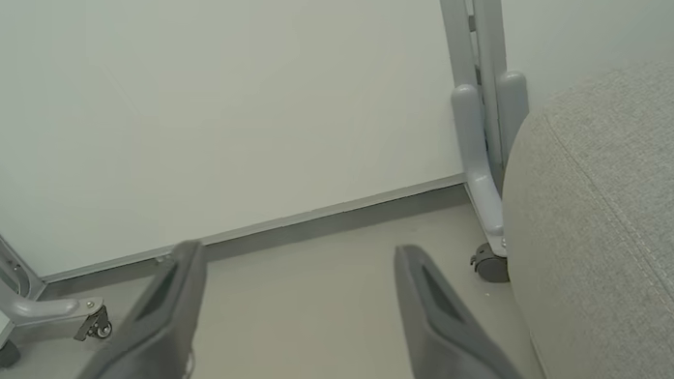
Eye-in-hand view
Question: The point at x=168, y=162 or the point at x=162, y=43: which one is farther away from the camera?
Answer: The point at x=168, y=162

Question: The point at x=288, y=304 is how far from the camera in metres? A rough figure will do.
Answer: About 0.82 metres

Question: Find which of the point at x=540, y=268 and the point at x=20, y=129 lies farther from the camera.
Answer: The point at x=20, y=129

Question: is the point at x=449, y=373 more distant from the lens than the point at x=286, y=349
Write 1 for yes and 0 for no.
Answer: 0

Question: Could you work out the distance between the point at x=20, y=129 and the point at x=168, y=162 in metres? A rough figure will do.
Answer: About 0.27 metres

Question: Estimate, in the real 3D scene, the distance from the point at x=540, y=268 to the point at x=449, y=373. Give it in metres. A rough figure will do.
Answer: About 0.37 metres

